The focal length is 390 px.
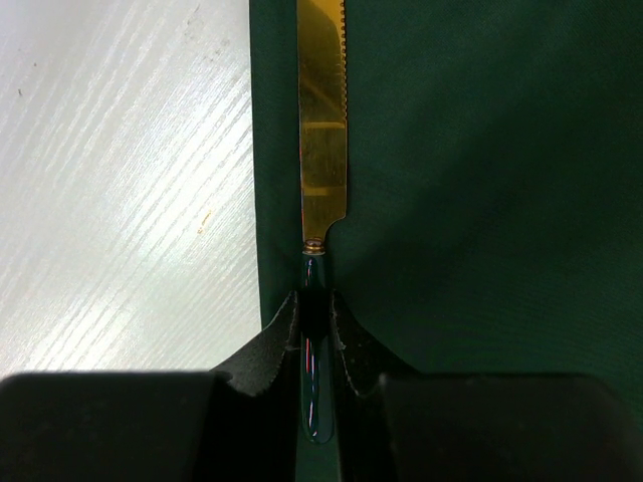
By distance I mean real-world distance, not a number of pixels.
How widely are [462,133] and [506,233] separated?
0.128 ft

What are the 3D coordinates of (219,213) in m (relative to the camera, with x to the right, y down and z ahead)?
(-0.038, -0.011, 0.151)

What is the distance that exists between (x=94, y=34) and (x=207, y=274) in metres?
0.096

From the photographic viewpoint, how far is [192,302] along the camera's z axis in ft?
0.532

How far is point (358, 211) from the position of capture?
14.3 cm

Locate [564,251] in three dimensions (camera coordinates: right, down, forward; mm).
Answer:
(87, 3, 139)

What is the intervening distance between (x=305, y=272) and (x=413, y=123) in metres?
0.066

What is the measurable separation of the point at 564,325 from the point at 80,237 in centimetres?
19.3

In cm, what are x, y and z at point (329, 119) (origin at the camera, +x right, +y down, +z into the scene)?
(0.3, -4.2, 13.6)

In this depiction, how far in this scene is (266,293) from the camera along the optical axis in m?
0.155

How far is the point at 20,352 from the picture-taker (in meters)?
0.178

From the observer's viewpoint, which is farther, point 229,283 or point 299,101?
point 229,283

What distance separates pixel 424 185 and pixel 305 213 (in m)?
0.043

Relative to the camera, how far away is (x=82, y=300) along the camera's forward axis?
16.7cm

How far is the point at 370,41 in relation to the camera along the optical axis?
127 millimetres

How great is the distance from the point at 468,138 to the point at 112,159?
0.131 m

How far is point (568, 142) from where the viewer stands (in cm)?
12.9

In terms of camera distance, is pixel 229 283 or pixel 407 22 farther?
pixel 229 283

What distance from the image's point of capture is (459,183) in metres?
0.136

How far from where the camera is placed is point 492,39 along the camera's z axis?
0.405 feet
